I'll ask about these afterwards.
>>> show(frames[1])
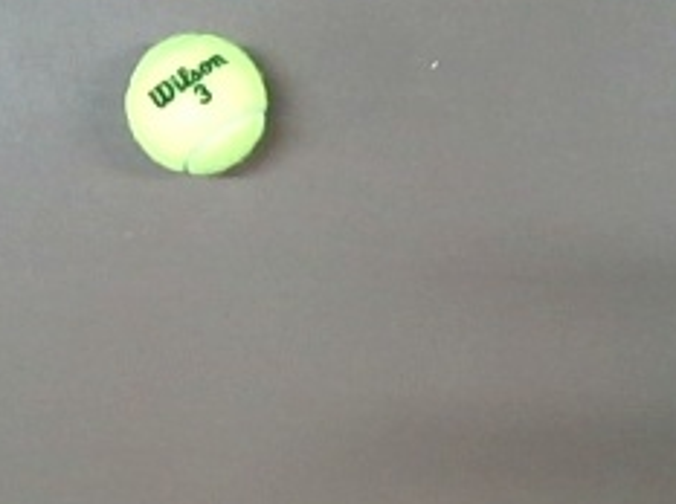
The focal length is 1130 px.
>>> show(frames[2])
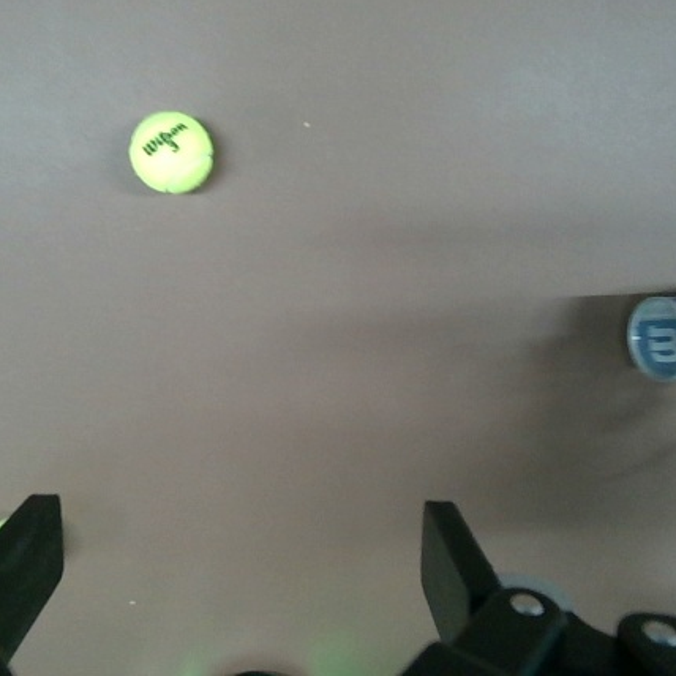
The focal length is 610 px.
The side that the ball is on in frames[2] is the left.
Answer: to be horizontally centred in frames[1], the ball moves right.
